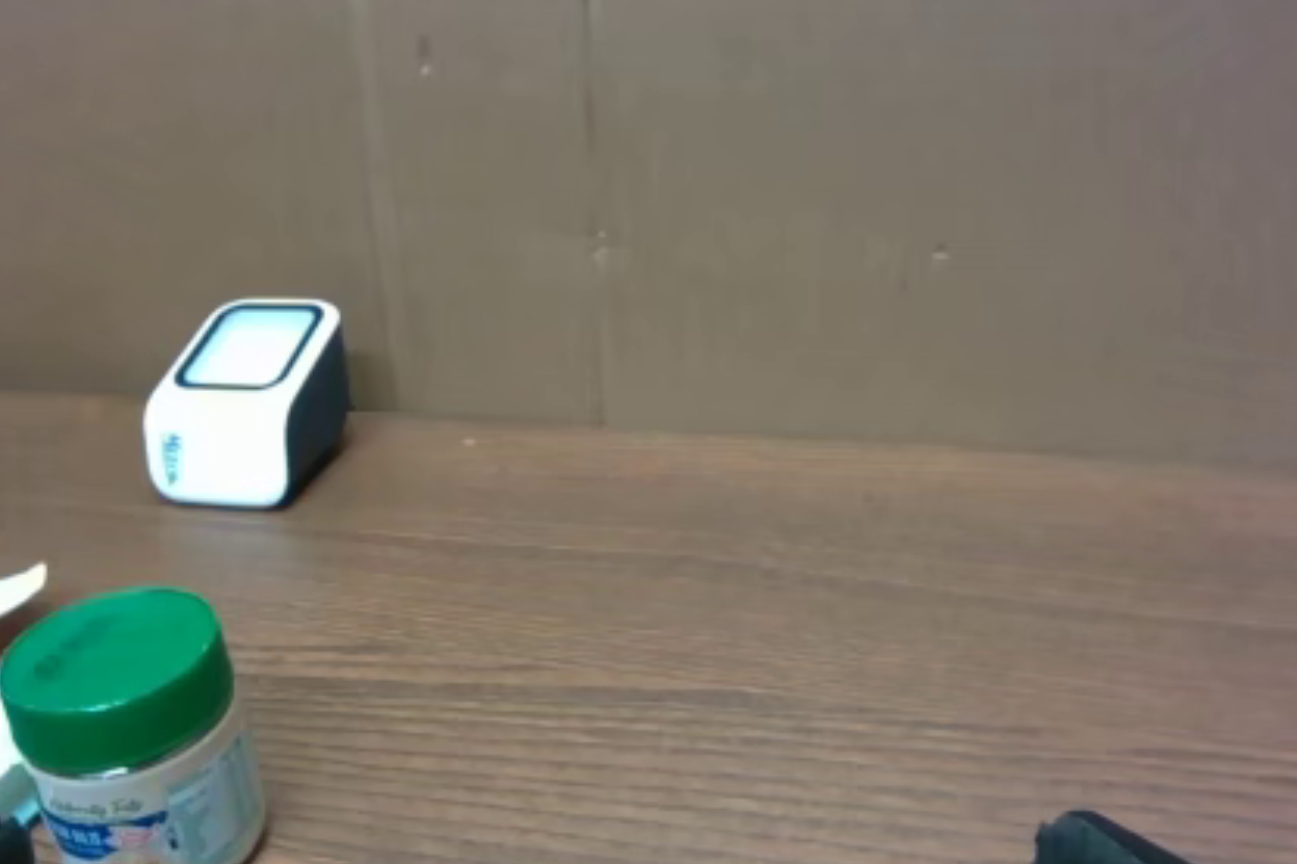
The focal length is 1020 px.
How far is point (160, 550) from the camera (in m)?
0.54
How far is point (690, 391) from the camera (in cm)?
63.0
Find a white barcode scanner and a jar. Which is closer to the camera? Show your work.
White barcode scanner: at (250, 400), depth ≈ 55.8 cm
Jar: at (126, 712), depth ≈ 28.7 cm
Depths: 28.7 < 55.8
Closer to the camera: jar
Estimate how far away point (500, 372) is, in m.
0.67
